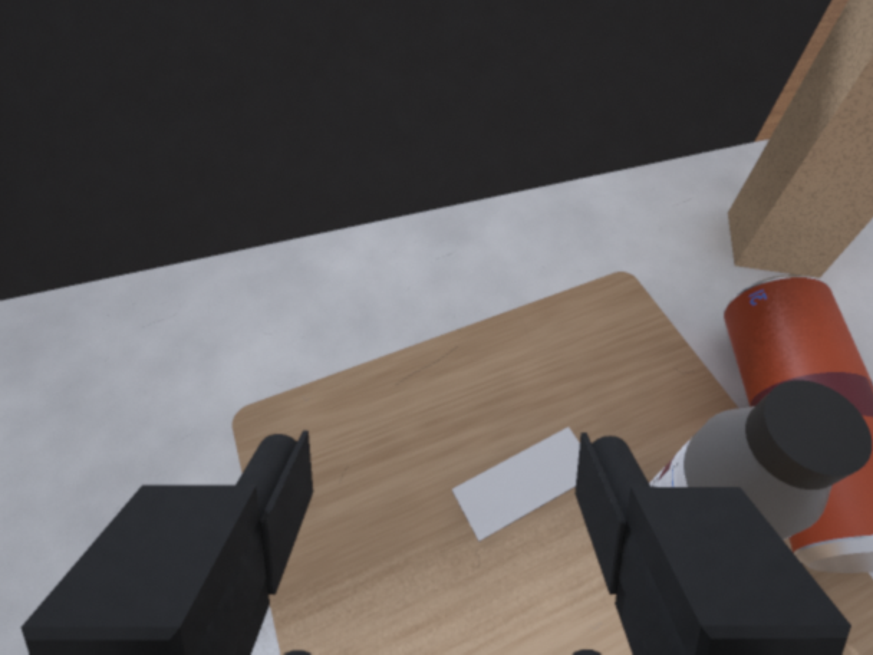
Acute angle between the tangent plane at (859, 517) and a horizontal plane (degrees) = 31
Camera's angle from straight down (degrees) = 33
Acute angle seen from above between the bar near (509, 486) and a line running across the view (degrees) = 27
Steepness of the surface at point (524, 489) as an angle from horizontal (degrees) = 0
